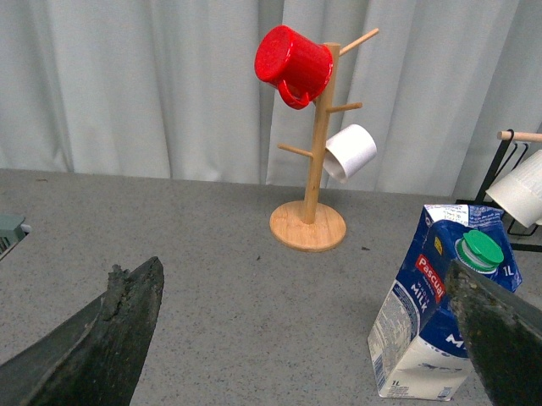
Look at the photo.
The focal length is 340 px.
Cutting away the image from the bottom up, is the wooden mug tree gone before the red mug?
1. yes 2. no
1
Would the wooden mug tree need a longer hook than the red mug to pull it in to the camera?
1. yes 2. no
1
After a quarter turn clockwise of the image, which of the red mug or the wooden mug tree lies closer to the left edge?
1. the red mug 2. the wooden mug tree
2
